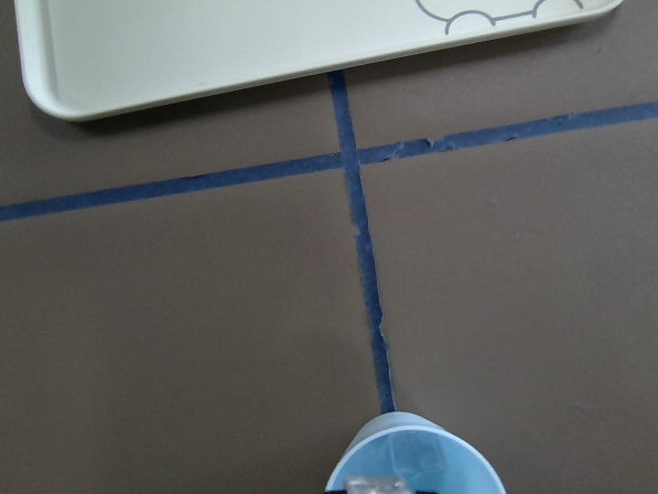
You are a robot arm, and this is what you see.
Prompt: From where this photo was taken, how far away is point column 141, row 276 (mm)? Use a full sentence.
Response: Relative to the camera, point column 141, row 276 sits at a depth of 312 mm.

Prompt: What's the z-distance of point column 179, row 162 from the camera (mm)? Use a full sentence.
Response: From the viewpoint of this photo, point column 179, row 162 is 318 mm away.

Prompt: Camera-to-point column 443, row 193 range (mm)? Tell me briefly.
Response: Point column 443, row 193 sits 304 mm from the camera.

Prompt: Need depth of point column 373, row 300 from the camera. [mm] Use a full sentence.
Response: In camera coordinates, point column 373, row 300 has a depth of 300 mm.

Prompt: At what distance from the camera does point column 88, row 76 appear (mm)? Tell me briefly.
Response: The scene depth at point column 88, row 76 is 327 mm.

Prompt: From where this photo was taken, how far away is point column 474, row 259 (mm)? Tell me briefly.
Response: Point column 474, row 259 sits 299 mm from the camera.

